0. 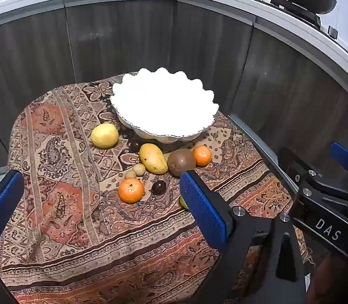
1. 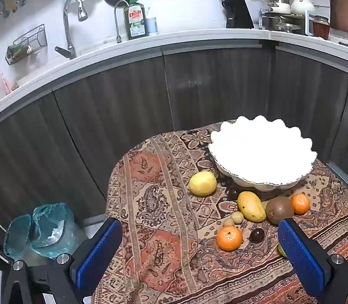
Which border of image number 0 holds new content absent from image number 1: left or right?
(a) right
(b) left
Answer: (a) right
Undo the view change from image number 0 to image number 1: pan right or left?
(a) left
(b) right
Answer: (b) right
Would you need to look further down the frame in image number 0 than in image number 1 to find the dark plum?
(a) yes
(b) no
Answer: (b) no
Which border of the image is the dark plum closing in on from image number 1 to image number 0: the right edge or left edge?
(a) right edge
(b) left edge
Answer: (b) left edge
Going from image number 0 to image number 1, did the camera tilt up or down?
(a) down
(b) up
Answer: (b) up
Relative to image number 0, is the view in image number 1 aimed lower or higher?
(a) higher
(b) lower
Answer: (a) higher
